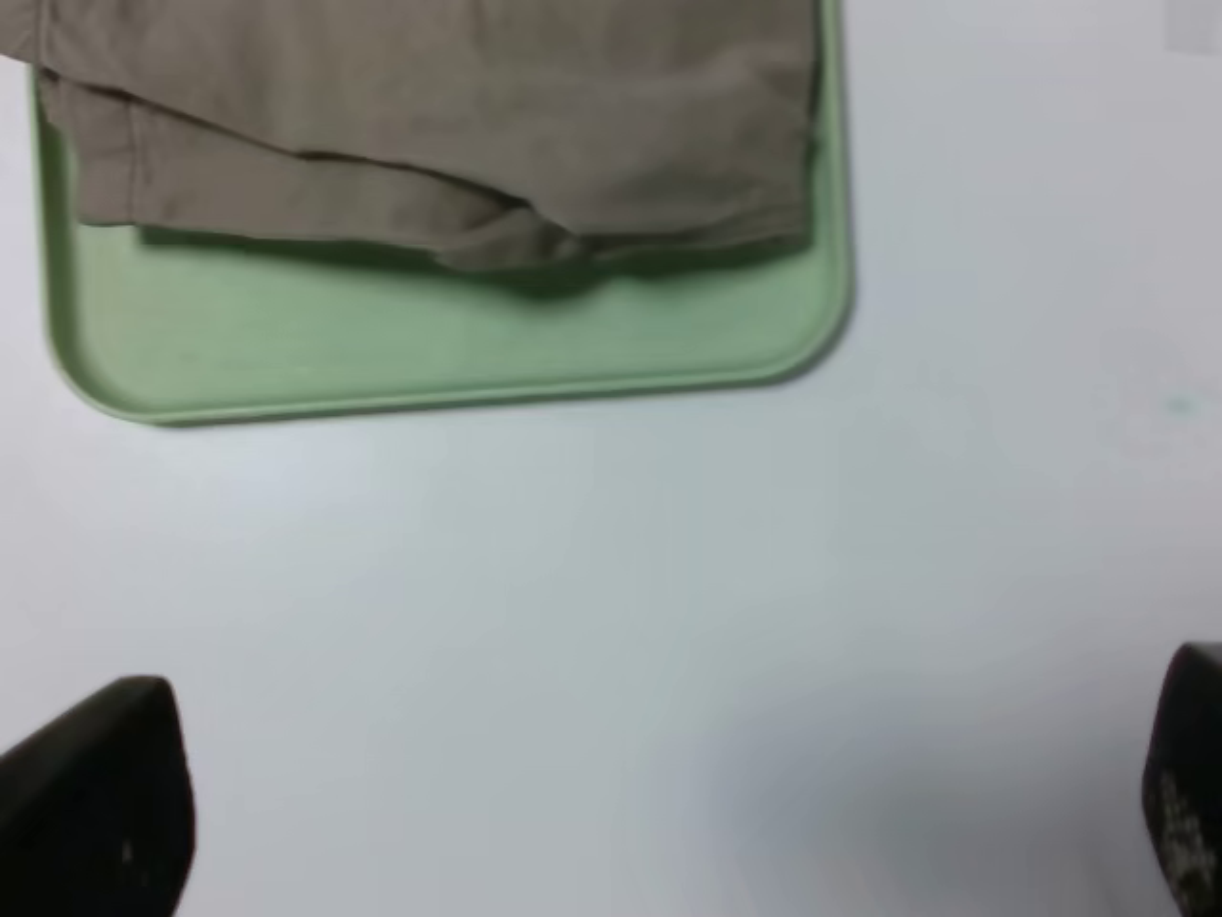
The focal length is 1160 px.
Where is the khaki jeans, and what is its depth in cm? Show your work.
Position in the image: (438, 117)
Edge pixels: (65, 134), (808, 134)
Apparent size = 808 - 65 = 743 px
Actual size ~ 24.4 cm
Distance from the camera = focal length * actual size / apparent size = 1160 * 24.4 / 743 = 38.1 cm
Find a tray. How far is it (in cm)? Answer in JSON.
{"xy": [438, 354], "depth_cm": 38.8}
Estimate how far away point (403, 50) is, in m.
0.366
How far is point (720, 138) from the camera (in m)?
0.359
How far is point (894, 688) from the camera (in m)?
0.386
